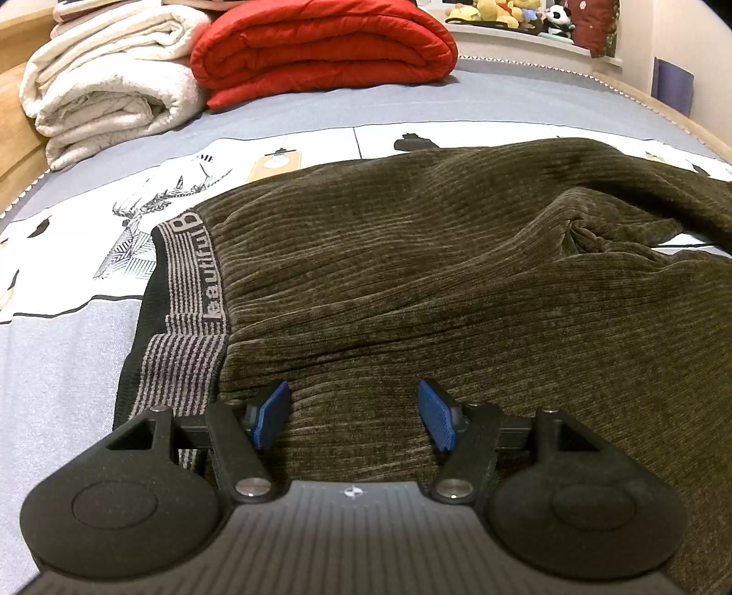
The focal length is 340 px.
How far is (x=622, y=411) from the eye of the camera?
0.119 meters

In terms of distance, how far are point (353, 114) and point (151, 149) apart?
1.303ft

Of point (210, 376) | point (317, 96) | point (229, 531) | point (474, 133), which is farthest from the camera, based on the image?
point (317, 96)

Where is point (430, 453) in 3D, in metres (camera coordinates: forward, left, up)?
(0.128, -0.031, -0.061)

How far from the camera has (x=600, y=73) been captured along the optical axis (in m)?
0.908

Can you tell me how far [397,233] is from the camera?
21.5cm

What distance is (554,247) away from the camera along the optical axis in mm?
188

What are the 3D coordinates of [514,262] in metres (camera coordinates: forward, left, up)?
(0.179, -0.091, 0.024)

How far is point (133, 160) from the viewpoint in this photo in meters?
0.502

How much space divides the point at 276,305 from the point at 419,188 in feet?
0.475

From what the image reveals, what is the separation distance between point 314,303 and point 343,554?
0.452 ft

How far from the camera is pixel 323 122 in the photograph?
46.1cm

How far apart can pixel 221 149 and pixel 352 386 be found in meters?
0.403

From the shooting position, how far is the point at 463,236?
0.213 metres

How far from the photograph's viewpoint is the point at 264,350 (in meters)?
0.153

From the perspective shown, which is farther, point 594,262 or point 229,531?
point 594,262

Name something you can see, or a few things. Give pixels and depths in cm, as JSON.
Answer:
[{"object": "folded cream blanket", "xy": [110, 87], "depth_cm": 49.9}, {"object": "folded red quilt", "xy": [320, 51], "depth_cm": 55.9}]

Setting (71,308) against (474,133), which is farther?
(474,133)
